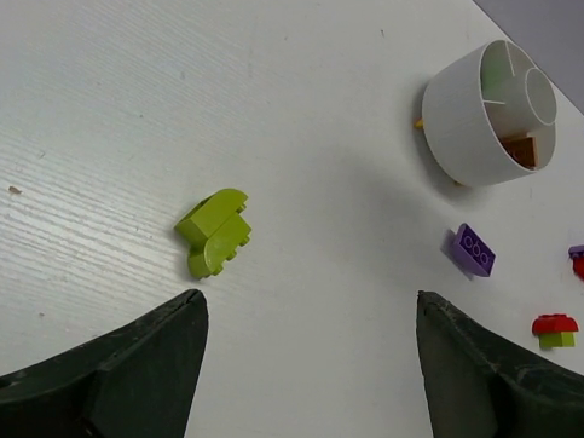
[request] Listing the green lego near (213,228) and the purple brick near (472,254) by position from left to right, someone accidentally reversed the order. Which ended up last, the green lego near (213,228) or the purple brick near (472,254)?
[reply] the green lego
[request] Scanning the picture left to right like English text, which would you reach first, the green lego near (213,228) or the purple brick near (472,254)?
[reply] the green lego
